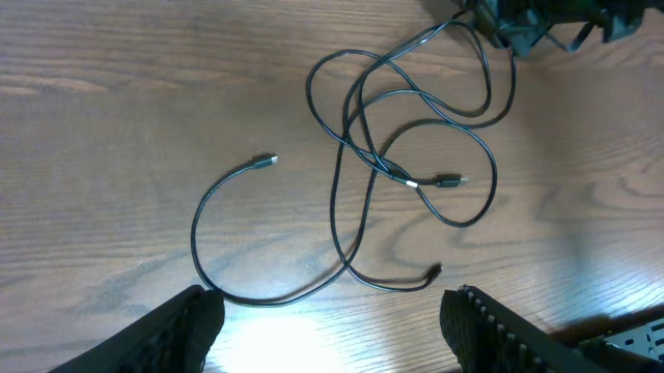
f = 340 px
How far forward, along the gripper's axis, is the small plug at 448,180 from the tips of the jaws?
32.4 cm
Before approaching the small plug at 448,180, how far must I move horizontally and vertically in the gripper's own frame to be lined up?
14.7 cm to the right, 11.3 cm down
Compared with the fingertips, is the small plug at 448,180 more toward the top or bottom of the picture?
top
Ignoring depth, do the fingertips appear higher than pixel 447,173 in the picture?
no
